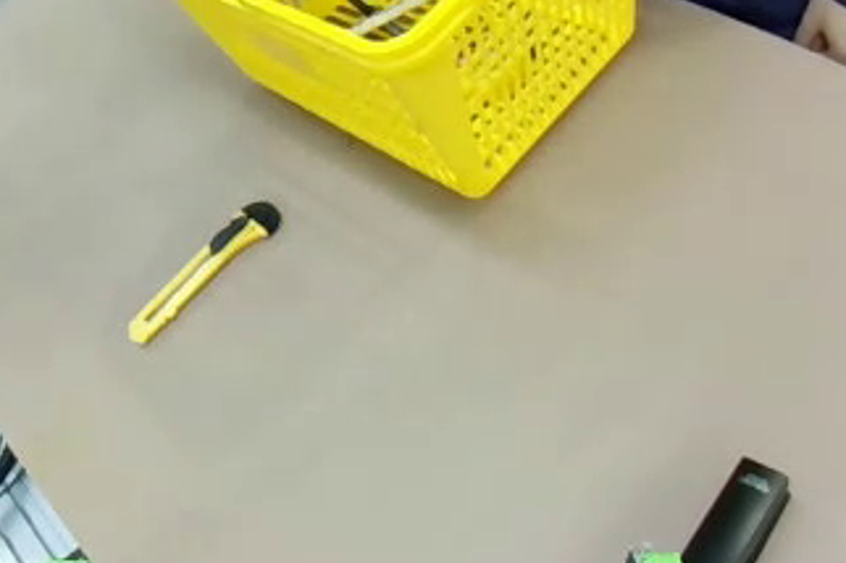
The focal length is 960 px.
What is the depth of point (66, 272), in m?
0.780
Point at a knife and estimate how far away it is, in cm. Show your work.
Position in the image: (203, 277)
Edge pixels: (130, 338), (273, 207)
Apparent size = √((273 - 130)² + (338 - 207)²) = 194 px
Actual size ≈ 14.5 cm
Depth = focal length × actual size / apparent size = 960 × 14.5 / 194 = 71.8 cm
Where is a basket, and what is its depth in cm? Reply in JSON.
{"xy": [529, 22], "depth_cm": 56.3}
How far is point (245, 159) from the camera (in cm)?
77.0
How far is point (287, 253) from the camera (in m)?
0.698
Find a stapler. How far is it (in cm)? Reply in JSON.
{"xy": [729, 535], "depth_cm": 43.9}
